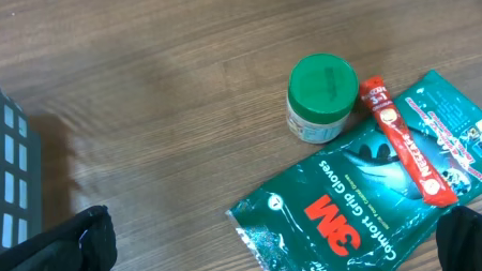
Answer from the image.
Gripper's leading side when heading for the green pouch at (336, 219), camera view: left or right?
Right
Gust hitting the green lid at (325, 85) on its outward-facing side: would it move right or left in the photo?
Left
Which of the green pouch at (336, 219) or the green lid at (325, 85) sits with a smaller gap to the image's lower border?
The green pouch
